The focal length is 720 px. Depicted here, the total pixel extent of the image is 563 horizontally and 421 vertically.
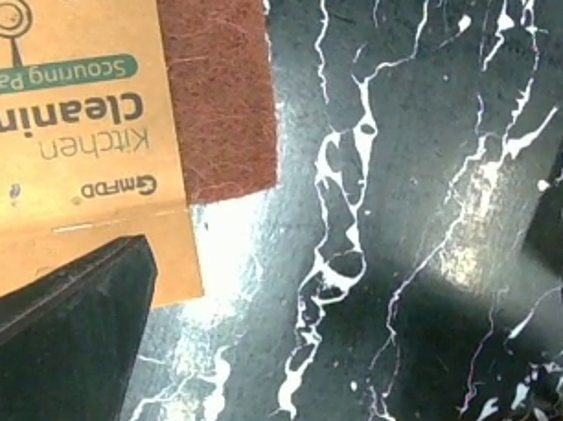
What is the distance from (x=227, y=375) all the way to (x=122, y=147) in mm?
131

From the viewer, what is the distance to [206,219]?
1.008 feet

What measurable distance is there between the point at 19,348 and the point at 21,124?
0.479ft

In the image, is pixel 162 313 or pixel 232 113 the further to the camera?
pixel 162 313

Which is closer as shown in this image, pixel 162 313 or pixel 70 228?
pixel 70 228

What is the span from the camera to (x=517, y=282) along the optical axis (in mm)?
351

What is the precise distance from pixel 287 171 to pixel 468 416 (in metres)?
0.160

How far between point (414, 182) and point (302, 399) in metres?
0.112

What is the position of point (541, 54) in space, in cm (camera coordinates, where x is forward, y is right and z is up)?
(32.5, 12.4, 7.4)

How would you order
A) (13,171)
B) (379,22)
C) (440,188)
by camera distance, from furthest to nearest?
(440,188) → (379,22) → (13,171)

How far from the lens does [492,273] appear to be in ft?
1.137

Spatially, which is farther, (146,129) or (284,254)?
(284,254)

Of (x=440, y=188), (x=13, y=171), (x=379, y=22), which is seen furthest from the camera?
(x=440, y=188)

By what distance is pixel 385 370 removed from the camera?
1.130 feet

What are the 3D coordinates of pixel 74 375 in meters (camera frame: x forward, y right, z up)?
(0.115, -0.031, -0.025)

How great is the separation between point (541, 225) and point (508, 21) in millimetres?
103

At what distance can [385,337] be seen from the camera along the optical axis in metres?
0.341

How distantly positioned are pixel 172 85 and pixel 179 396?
0.489ft

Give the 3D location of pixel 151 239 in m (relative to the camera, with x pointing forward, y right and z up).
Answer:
(0.243, -0.042, -0.009)

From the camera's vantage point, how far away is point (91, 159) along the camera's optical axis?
0.775 ft

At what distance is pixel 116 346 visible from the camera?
13.4 centimetres

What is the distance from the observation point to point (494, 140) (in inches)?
13.01

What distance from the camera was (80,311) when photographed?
11.7cm
